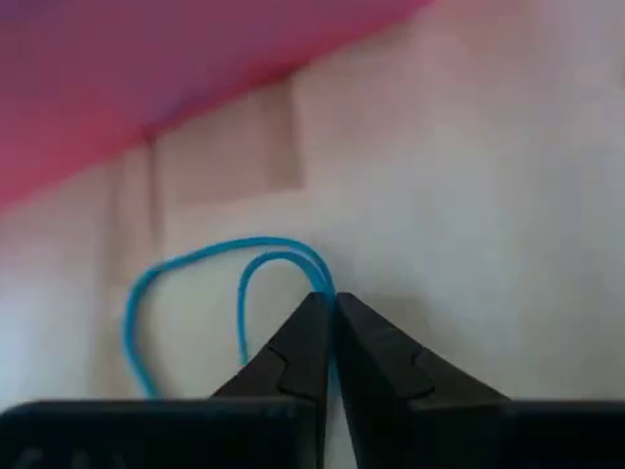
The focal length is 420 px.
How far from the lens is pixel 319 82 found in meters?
0.128

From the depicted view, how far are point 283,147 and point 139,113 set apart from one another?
0.043 meters

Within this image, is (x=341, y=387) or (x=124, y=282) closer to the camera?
(x=341, y=387)

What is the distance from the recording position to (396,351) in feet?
0.240

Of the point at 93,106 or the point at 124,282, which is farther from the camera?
the point at 124,282

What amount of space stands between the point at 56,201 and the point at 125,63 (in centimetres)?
6.4

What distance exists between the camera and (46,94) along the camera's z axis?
0.319 ft

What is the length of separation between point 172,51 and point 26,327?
0.101 metres

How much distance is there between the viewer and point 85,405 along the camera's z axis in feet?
0.111

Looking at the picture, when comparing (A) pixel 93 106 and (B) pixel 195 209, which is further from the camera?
(B) pixel 195 209

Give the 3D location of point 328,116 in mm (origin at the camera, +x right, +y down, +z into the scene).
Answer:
(5, -35, 126)

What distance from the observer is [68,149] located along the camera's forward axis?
12.2cm

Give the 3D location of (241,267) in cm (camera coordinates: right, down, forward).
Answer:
(-2.1, 1.0, 12.4)

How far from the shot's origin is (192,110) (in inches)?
5.04

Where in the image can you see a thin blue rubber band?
(190, 258)

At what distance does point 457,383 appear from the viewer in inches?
2.46

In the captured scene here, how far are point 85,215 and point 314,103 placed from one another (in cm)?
8.2

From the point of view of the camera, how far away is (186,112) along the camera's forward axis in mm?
128
